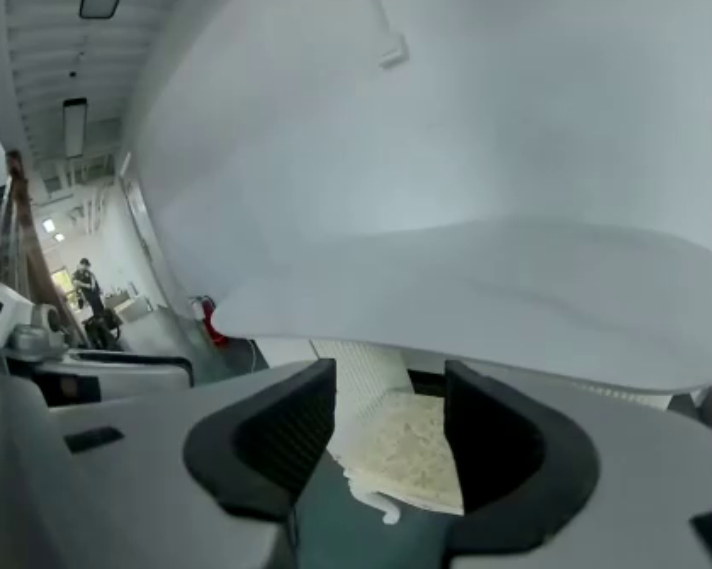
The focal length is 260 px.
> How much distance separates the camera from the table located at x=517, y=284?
0.4 m
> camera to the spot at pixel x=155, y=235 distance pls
2.3 m
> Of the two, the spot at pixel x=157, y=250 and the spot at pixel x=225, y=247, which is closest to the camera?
the spot at pixel x=225, y=247
